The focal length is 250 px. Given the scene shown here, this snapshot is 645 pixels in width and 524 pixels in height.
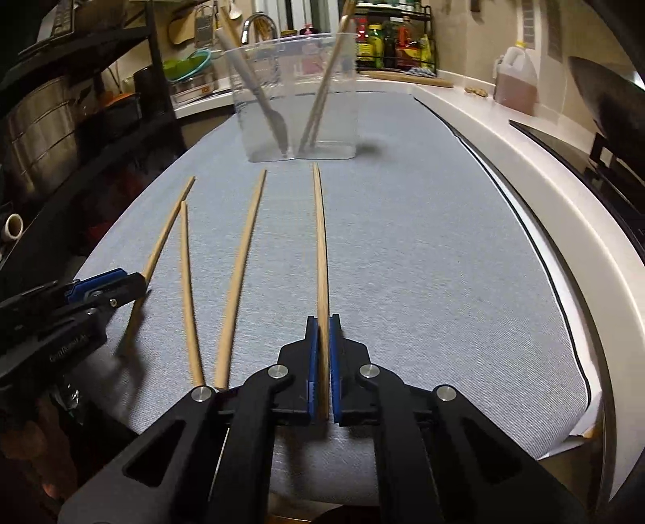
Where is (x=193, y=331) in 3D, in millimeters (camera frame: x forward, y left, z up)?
(132, 78, -41)

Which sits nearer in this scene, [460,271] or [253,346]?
[253,346]

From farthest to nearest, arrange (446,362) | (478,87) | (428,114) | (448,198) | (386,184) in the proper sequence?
1. (478,87)
2. (428,114)
3. (386,184)
4. (448,198)
5. (446,362)

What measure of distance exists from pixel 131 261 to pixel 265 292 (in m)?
0.148

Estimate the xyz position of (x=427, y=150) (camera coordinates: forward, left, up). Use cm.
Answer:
(28.4, -14.1, 15.1)

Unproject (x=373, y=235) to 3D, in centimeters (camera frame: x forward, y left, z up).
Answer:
(17.8, -3.8, 2.1)

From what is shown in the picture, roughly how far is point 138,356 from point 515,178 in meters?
0.358

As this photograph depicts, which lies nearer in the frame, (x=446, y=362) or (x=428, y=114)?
(x=446, y=362)

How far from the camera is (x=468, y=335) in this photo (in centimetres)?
11.7

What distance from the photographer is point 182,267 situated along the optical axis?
168 millimetres

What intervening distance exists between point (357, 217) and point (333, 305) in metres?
0.084

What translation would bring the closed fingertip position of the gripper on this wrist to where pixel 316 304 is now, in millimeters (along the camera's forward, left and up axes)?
(13, 4, 13)

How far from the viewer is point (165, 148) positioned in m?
0.717

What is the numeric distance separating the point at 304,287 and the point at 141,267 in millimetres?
149

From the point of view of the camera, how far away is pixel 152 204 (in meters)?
0.250

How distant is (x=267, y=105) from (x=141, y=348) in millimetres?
270

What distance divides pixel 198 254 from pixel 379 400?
169 millimetres

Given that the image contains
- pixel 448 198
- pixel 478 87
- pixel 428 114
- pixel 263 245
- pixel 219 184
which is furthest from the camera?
pixel 478 87

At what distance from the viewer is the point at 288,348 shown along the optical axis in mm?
95

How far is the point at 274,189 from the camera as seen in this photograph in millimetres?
236

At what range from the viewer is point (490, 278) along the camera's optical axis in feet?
0.464

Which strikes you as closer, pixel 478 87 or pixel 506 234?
pixel 506 234

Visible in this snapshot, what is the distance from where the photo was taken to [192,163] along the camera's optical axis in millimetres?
323

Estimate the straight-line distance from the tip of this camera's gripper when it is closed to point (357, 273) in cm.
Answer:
4.5

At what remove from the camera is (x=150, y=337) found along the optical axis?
0.425 ft

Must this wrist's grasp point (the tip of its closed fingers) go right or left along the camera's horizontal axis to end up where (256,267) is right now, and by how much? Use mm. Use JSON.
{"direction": "left", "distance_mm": 45}

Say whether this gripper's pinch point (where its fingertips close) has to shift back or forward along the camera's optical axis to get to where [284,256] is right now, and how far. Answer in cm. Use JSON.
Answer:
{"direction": "forward", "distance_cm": 4.1}
